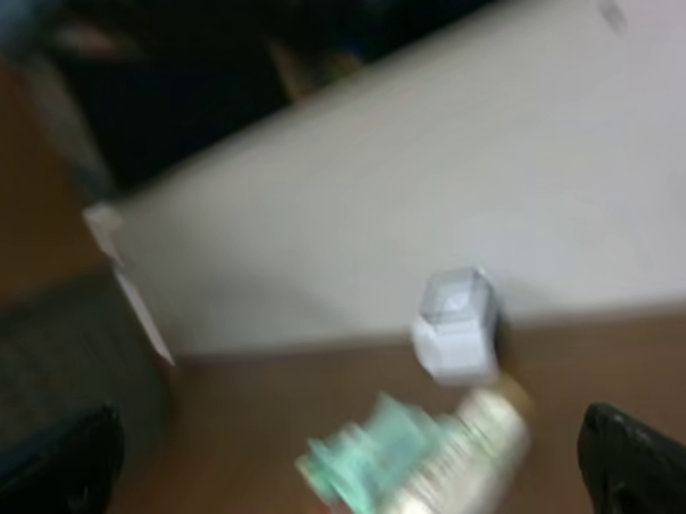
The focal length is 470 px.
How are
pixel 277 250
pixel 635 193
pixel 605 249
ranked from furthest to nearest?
pixel 277 250 → pixel 605 249 → pixel 635 193

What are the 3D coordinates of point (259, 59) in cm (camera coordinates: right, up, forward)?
(-13.1, 31.1, 72.6)

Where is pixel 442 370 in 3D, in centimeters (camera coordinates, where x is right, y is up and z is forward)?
(12.4, -14.2, 57.7)

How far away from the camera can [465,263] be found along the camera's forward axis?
2.179 ft

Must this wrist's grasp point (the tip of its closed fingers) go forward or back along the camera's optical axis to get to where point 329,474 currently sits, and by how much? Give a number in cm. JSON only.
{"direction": "forward", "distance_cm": 28.9}

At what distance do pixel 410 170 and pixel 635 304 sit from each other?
330 millimetres

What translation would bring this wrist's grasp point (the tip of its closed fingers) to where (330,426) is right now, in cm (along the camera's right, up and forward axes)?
(-1.5, -16.9, 46.3)

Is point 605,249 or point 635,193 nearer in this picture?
point 635,193

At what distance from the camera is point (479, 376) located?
539 millimetres

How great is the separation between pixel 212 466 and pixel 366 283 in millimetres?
350

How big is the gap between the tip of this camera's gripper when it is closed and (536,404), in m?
0.422

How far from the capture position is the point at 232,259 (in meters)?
0.901

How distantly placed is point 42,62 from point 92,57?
0.563 ft

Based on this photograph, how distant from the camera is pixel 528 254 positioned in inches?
24.23

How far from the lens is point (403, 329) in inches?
29.50

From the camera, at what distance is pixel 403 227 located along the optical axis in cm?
69.3

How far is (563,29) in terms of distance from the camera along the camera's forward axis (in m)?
0.505

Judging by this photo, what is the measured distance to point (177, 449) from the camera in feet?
2.135

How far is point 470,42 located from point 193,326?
801 mm

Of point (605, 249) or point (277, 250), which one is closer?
point (605, 249)

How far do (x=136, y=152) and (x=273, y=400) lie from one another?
1.962 feet

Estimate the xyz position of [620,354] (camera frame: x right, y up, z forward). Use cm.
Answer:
(28.9, -10.2, 47.6)

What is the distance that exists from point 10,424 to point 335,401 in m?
0.390

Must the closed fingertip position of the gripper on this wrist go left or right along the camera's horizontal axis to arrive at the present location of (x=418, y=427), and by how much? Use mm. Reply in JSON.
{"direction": "right", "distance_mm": 64}

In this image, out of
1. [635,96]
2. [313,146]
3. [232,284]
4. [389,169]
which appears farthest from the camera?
[232,284]

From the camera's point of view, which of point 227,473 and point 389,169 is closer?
point 227,473

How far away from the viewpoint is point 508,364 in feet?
1.767
